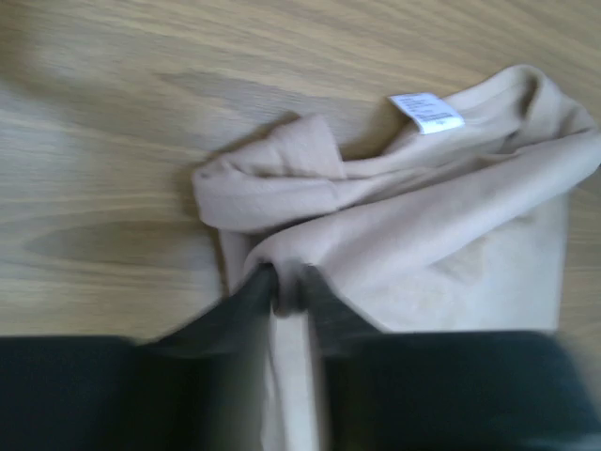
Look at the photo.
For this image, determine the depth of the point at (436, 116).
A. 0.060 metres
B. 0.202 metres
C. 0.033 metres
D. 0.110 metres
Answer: B
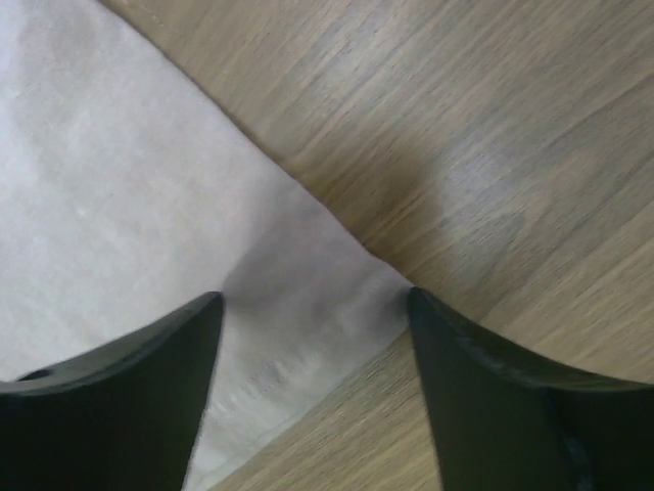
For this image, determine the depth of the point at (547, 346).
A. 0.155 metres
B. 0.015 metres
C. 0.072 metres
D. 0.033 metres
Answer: A
